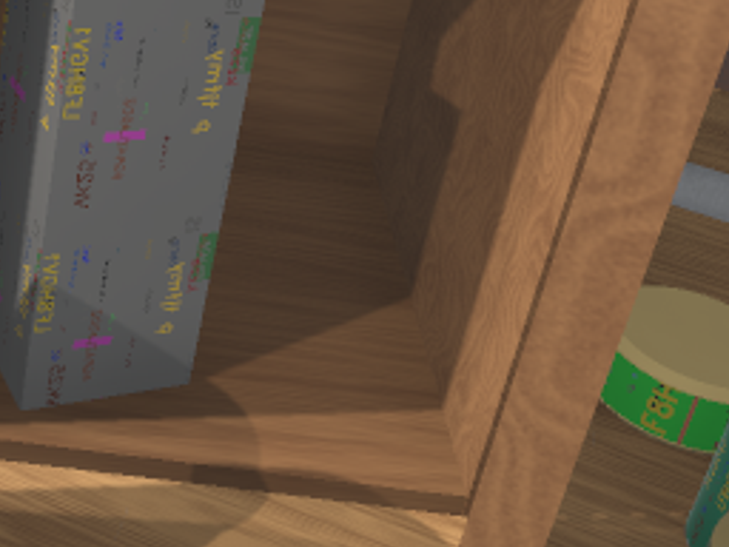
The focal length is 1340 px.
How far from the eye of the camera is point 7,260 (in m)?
0.50

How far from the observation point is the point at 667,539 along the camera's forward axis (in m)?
0.56

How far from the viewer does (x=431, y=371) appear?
596 millimetres

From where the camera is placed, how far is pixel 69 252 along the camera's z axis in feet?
1.56

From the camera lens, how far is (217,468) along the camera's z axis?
511 mm

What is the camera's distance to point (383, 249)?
2.222 feet

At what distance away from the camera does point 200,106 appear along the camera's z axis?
47.2 centimetres

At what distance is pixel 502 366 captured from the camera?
50.8 cm

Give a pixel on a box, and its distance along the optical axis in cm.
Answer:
(115, 132), 45.9 cm
